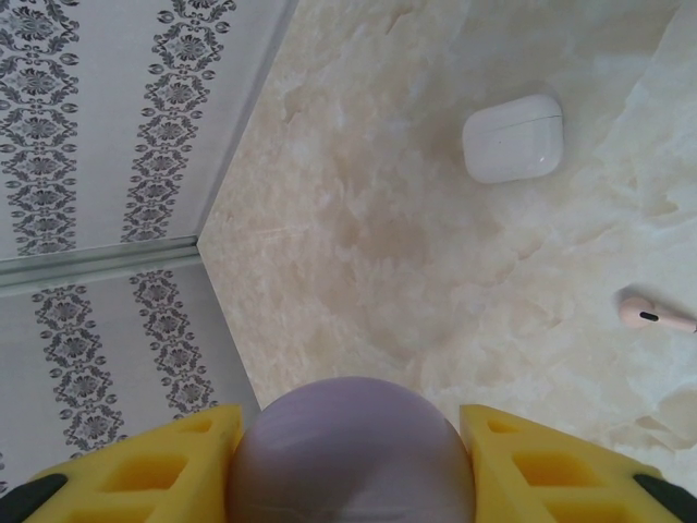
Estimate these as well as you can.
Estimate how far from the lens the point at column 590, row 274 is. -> Approximately 24.1 centimeters.
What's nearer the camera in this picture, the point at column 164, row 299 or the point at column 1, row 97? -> The point at column 1, row 97.
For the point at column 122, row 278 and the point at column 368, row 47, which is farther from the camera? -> The point at column 122, row 278.
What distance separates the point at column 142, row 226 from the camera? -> Approximately 67.6 centimeters.
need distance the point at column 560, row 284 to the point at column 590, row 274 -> Approximately 1.9 centimeters.
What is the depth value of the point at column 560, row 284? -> Approximately 25.5 centimeters.
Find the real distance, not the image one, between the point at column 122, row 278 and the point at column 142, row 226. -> Approximately 9.8 centimeters.
